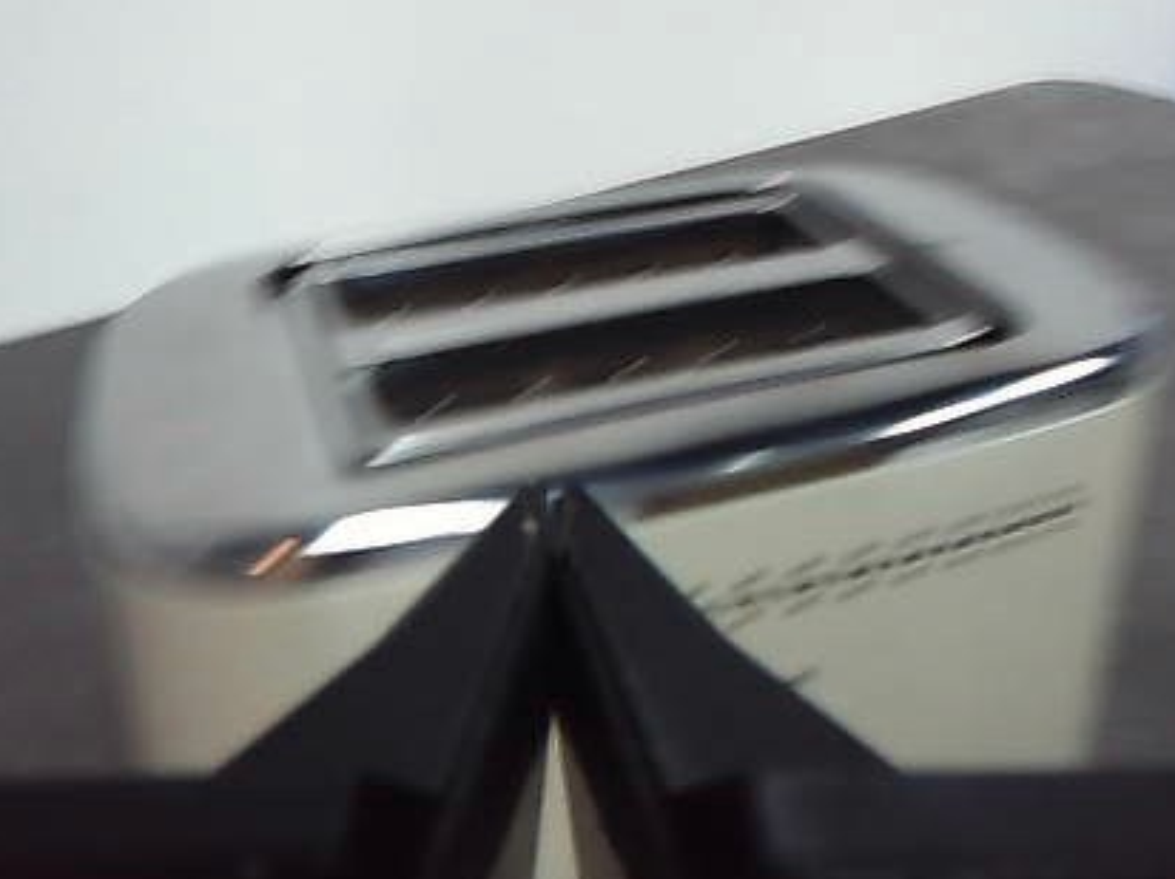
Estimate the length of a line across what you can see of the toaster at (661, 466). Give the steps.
Physical size ≈ 23.2 cm
Edges: (78, 470), (1139, 463)
Apparent size = √((1139 - 78)² + (470 - 463)²) = 1061 px
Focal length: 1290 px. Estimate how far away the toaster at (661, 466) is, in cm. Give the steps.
Depth = focal length · physical size / apparent size = 1290 · 23.2 / 1061 = 28.2 cm
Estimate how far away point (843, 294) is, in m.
0.333
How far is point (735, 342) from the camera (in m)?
0.312
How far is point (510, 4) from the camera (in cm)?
80.5
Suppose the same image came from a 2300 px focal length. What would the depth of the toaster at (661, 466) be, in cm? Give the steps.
Depth = focal length · physical size / apparent size = 2300 · 23.2 / 1061 = 50.3 cm
